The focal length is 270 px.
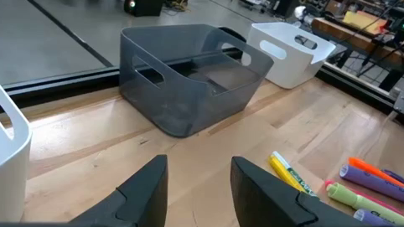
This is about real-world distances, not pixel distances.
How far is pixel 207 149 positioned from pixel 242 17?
433.7cm

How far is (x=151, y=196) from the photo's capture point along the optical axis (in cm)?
6.9

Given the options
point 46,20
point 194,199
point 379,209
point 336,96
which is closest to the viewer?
point 194,199

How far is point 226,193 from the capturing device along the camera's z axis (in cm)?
27.7

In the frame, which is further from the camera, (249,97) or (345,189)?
(249,97)

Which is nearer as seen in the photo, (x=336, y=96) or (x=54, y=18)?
(x=336, y=96)

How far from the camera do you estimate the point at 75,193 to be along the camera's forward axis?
221mm

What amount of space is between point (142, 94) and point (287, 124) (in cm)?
24.0

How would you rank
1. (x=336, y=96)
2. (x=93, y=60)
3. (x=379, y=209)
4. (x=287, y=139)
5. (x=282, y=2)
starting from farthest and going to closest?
(x=282, y=2), (x=93, y=60), (x=336, y=96), (x=287, y=139), (x=379, y=209)

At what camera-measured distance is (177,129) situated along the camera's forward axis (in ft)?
1.056

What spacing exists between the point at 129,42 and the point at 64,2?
3493mm

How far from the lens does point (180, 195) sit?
0.257m

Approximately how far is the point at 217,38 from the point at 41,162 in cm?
33.3

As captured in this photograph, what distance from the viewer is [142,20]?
134.76 inches

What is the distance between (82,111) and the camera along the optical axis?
312mm

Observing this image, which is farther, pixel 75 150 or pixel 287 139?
pixel 287 139

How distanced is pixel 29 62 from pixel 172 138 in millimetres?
2099

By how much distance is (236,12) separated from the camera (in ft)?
14.609

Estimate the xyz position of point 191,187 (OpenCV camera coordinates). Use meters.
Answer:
(-0.011, 0.074, 0.268)

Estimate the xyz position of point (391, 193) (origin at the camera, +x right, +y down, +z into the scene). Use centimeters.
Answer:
(23.7, 10.0, 35.5)

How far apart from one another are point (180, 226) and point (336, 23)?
1775 mm

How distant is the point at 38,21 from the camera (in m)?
2.564

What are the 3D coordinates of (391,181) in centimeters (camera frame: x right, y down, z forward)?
(24.1, 8.7, 36.3)
